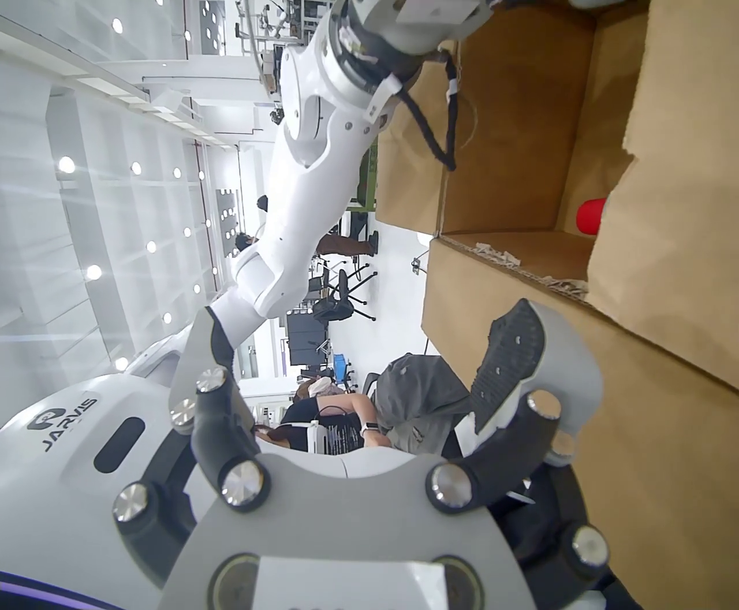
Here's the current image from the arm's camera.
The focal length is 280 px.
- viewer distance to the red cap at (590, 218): 9.1 inches
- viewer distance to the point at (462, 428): 36.9 inches
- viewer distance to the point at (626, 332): 4.7 inches
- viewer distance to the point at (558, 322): 3.2 inches
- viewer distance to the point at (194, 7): 166.7 inches
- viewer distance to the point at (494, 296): 8.1 inches
